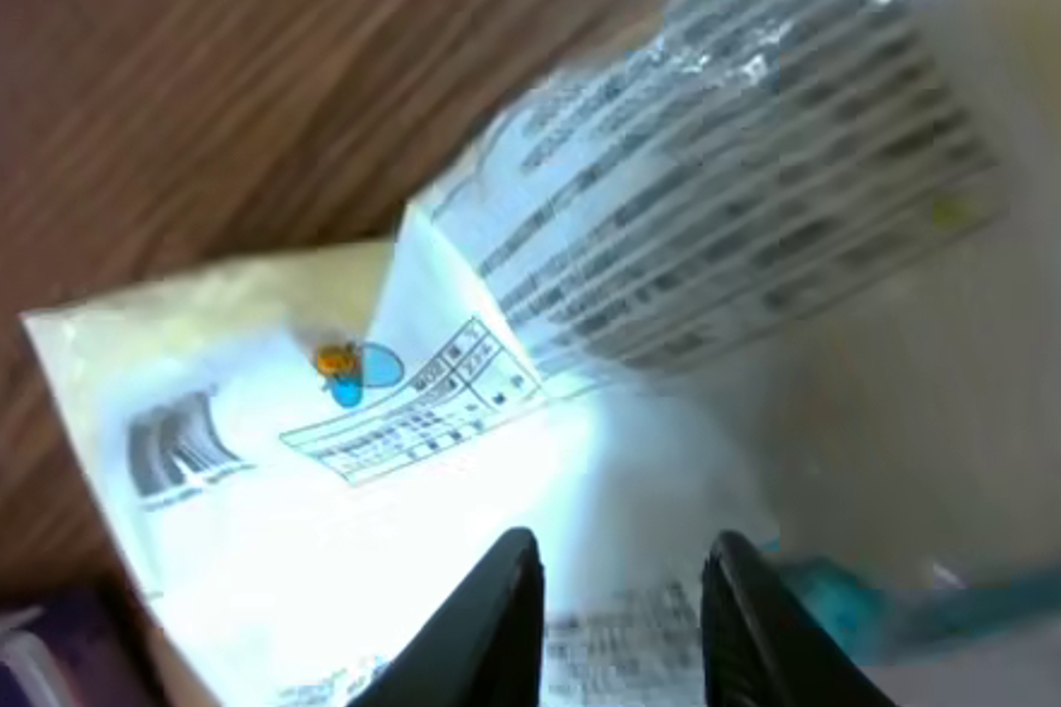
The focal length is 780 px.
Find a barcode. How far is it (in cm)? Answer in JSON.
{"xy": [179, 450], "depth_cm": 14.0}
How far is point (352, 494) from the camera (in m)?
0.142
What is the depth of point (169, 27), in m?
0.177
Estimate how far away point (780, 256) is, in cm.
12.5
